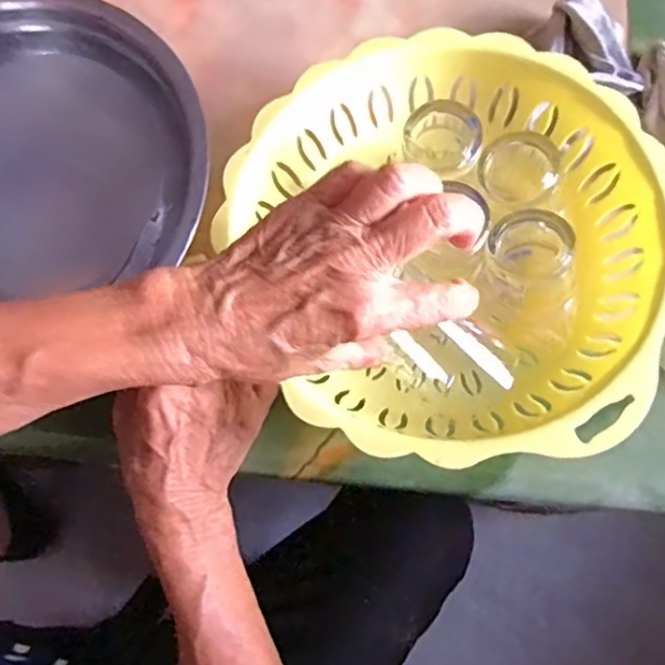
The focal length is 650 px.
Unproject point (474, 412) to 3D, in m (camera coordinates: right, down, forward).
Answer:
(0.080, 0.045, 0.362)

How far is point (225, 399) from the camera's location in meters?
0.36

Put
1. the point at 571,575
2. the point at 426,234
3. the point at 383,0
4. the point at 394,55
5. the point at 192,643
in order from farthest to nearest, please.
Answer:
1. the point at 571,575
2. the point at 383,0
3. the point at 394,55
4. the point at 192,643
5. the point at 426,234

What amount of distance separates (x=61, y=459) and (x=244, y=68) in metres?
0.62

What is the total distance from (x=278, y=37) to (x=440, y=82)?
0.468 ft

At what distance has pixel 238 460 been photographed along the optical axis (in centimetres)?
38.0

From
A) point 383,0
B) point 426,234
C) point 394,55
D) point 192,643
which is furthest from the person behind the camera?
point 383,0

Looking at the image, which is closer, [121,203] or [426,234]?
[426,234]

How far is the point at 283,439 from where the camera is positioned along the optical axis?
0.39 metres

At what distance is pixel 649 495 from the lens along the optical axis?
14.58 inches

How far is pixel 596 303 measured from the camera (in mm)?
376

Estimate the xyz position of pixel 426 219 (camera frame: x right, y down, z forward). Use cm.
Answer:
(3.7, -4.5, 25.6)

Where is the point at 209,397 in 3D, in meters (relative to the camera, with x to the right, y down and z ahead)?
(-0.066, 0.035, 0.352)

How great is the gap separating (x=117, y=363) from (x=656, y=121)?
359mm

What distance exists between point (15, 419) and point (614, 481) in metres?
0.32

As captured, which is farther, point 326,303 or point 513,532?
point 513,532

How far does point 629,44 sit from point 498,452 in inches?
12.64

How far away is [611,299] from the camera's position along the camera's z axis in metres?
0.37

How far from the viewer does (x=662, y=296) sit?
32.8 cm

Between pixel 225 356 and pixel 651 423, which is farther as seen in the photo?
pixel 651 423

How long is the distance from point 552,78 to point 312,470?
272mm

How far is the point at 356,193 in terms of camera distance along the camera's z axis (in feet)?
0.87

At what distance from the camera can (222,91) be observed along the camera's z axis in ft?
1.53
